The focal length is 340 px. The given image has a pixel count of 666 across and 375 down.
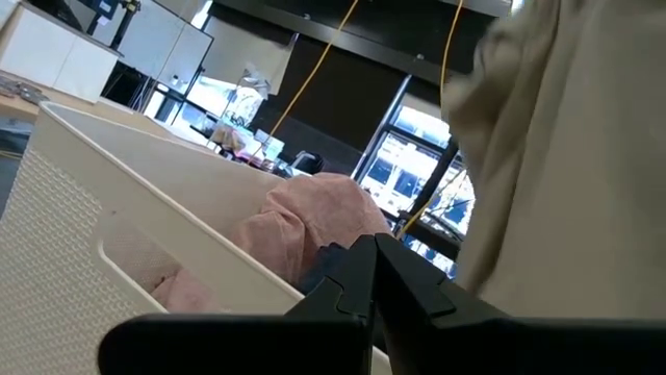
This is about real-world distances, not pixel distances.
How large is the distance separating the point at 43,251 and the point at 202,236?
0.355 feet

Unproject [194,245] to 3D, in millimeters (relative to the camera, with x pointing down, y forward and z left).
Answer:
(26, 163, 69)

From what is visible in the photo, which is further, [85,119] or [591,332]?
[85,119]

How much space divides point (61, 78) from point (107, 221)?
122.2 centimetres

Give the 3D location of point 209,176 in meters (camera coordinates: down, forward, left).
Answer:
(-0.015, 0.349, 0.131)

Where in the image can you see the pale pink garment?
[313,213]

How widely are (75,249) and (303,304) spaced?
0.190 metres

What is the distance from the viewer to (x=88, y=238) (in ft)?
0.610

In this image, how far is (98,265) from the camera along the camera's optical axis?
182 mm

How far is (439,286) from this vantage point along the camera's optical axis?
6.8 cm

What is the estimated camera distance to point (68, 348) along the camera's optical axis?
18.2 centimetres

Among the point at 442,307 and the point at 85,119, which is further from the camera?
the point at 85,119

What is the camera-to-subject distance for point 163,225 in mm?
170

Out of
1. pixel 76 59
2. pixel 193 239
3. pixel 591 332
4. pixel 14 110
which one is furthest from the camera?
pixel 76 59

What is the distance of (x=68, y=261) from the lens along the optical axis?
189mm

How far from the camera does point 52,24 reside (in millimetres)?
976

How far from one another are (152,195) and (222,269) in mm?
56

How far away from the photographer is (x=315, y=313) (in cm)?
5.9
